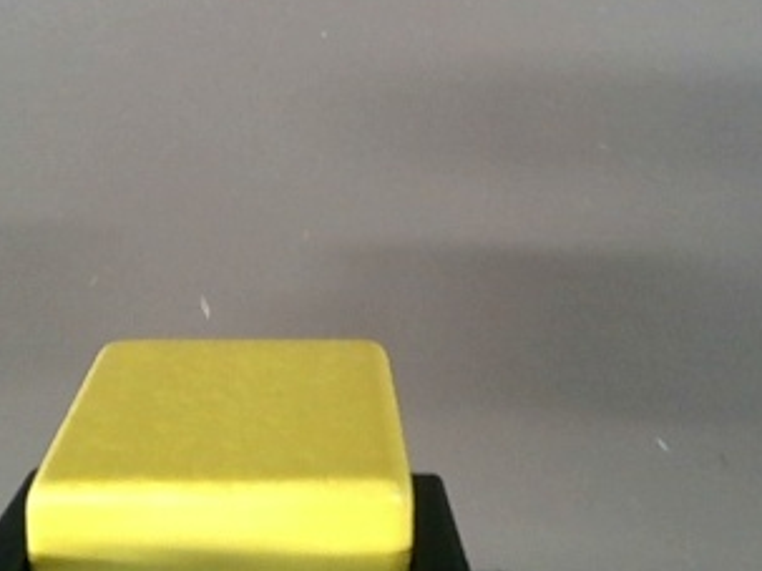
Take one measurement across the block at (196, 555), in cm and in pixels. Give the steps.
Physical size ≈ 4.7 cm
Edge pixels: (31, 555), (408, 555)
Apparent size = 408 - 31 = 377 px
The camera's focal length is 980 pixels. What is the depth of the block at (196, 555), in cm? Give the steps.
Depth = focal length × physical size / apparent size = 980 × 4.7 / 377 = 12.2 cm
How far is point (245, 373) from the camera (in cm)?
15.5
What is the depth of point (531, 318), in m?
0.329
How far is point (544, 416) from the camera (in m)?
0.339
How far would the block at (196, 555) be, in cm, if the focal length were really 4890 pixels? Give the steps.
Depth = focal length × physical size / apparent size = 4890 × 4.7 / 377 = 61.0 cm
